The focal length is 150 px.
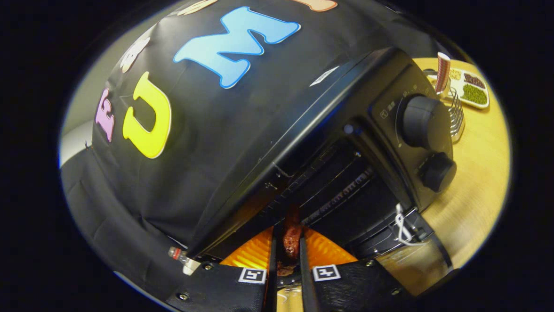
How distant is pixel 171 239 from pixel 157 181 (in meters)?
0.443

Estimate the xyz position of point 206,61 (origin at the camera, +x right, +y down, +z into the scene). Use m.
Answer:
(-0.204, -0.313, 0.319)

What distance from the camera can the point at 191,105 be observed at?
36.9 centimetres

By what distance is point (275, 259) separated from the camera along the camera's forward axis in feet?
0.256

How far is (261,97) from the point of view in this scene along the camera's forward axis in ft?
1.190

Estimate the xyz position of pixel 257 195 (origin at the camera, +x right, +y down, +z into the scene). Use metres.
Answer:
(-0.011, 0.025, 0.080)

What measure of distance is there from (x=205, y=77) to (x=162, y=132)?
0.244 meters

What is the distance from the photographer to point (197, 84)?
1.134ft

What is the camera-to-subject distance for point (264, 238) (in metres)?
0.108

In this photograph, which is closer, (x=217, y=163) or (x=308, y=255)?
(x=308, y=255)

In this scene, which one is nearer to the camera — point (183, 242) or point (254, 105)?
point (254, 105)

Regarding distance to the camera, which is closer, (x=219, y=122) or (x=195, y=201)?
(x=219, y=122)

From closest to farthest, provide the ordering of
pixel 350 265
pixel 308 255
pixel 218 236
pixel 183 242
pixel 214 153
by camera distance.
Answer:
pixel 350 265 → pixel 308 255 → pixel 218 236 → pixel 214 153 → pixel 183 242

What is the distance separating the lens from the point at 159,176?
18.21 inches

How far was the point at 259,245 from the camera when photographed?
9.7 cm

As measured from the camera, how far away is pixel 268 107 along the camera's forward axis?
1.219 ft

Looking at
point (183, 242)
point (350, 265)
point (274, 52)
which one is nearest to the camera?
point (350, 265)

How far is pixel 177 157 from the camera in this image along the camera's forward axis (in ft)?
1.416

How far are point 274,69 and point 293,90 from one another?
0.081 metres

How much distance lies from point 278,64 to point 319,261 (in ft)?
1.408

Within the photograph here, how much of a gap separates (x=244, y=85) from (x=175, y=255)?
0.452m

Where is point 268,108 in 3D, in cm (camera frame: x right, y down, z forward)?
(-2.4, -14.0, 37.3)

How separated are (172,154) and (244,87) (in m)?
0.341
